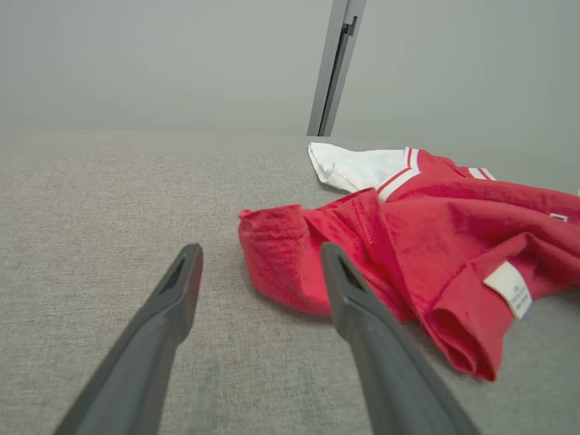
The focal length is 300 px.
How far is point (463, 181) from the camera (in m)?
0.266
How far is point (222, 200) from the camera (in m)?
0.259
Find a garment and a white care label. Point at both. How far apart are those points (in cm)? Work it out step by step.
Garment: at (460, 222), depth ≈ 20.1 cm
White care label: at (505, 281), depth ≈ 18.6 cm
Gap across the image ≈ 4.3 cm
Depth gap = 20.1 − 18.6 = 1.5 cm
Total distance = √(gap across the image² + depth gap²) = √(4.3² + 1.5²) = 4.6 cm
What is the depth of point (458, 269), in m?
0.191
